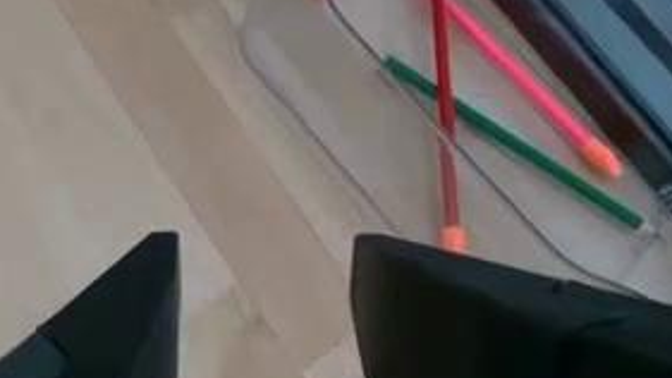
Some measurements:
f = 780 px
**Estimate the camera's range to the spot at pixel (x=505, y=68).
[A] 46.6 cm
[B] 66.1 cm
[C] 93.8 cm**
[A] 46.6 cm

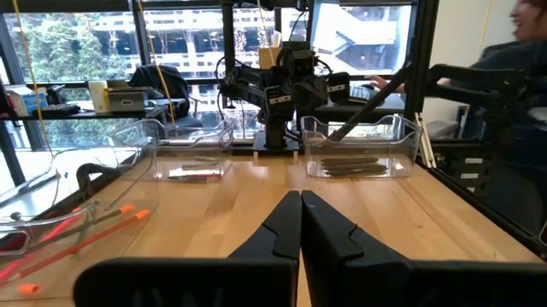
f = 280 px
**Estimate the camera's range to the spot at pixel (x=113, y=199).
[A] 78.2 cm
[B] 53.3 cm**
[B] 53.3 cm

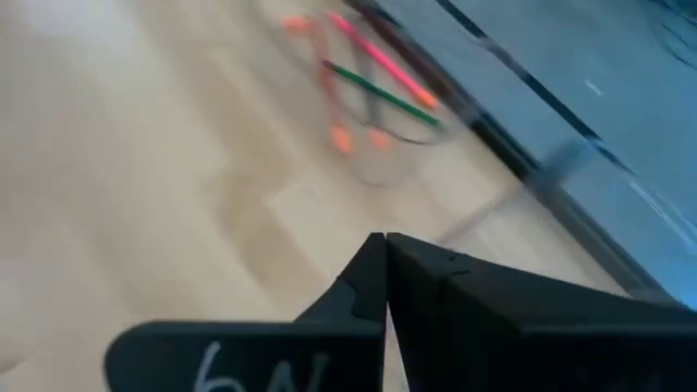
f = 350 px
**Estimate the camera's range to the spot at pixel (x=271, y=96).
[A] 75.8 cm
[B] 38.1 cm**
[B] 38.1 cm

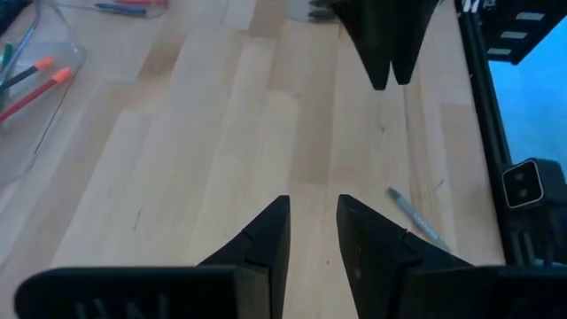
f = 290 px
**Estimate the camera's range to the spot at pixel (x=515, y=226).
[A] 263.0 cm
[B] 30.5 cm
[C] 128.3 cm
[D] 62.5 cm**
[B] 30.5 cm

